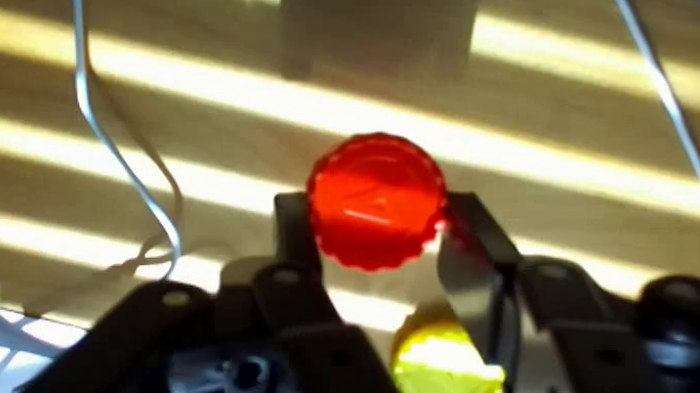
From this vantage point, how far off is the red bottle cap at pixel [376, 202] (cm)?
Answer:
16 cm
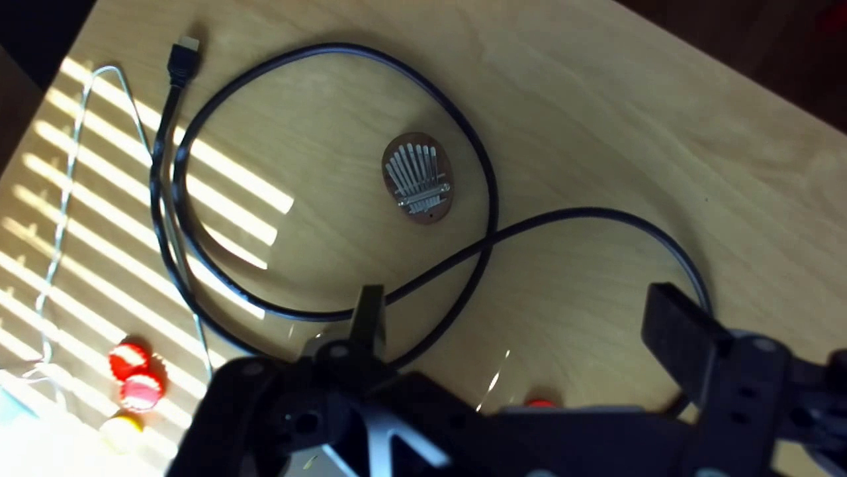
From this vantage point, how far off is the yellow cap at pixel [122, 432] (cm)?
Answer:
40 cm
